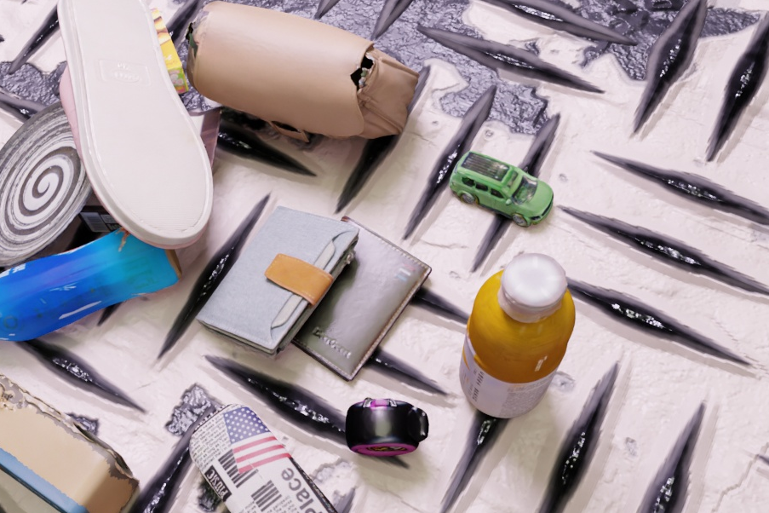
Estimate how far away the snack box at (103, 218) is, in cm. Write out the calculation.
Edges: (82, 222), (221, 117)
Physical span ≈ 16.2 cm
Apparent span = √((221 − 82)² + (222 − 117)²) = 174 px
Focal length ≈ 780 px
Depth = focal length × physical span ÷ apparent span = 780 × 16.2 ÷ 174 = 72.6 cm
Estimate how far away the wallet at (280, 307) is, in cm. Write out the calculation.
Edges: (323, 216), (237, 341)
Physical span ≈ 12.7 cm
Apparent span = √((323 − 237)² + (341 − 216)²) = 152 px
Depth = focal length × physical span ÷ apparent span = 780 × 12.7 ÷ 152 = 65.2 cm
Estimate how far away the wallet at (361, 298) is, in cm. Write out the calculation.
Edges: (391, 242), (314, 358)
Physical span ≈ 11.9 cm
Apparent span = √((391 − 314)² + (358 − 242)²) = 139 px
Depth = focal length × physical span ÷ apparent span = 780 × 11.9 ÷ 139 = 66.8 cm
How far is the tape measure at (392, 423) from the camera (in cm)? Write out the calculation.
Edges: (345, 427), (429, 427)
Physical span ≈ 6.4 cm
Apparent span = 429 − 345 = 84 px
Depth = focal length × physical span ÷ apparent span = 780 × 6.4 ÷ 84 = 59.4 cm
